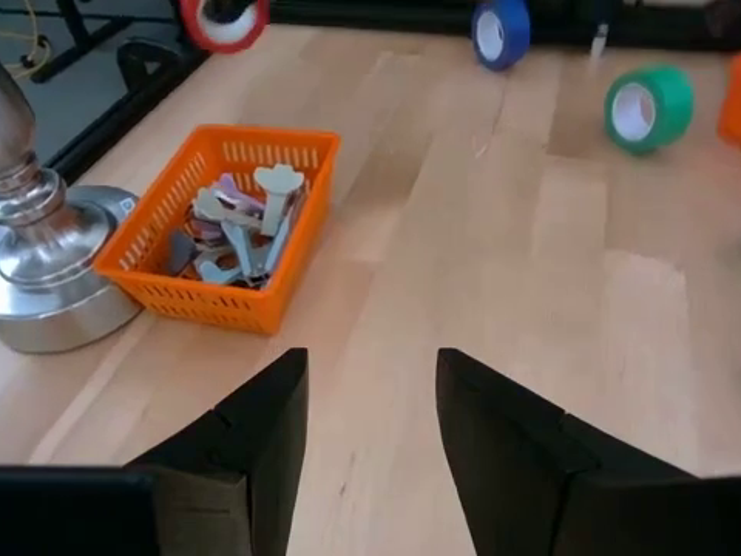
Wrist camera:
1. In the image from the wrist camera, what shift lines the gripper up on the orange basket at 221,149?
0.089 metres left and 0.021 metres up
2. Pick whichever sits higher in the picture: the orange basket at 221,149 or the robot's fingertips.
the orange basket at 221,149
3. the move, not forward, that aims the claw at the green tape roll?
0.233 metres right and 0.061 metres up
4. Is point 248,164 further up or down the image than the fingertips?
up
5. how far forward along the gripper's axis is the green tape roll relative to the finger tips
0.299 metres
